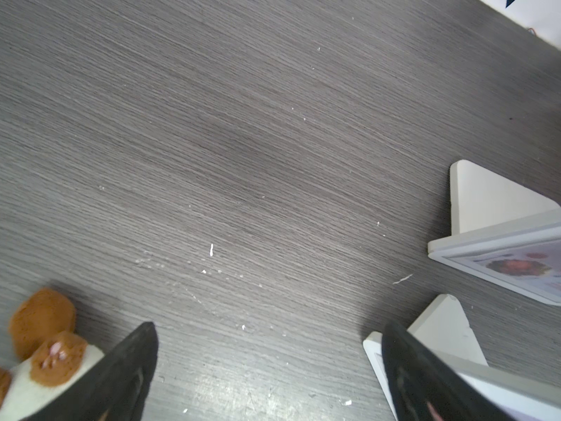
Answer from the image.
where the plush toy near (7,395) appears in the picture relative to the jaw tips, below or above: Below
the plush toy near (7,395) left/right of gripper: Left
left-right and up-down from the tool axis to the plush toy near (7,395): 152mm to the left; 70mm down
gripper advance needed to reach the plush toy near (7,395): 14mm
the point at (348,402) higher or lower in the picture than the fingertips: Lower
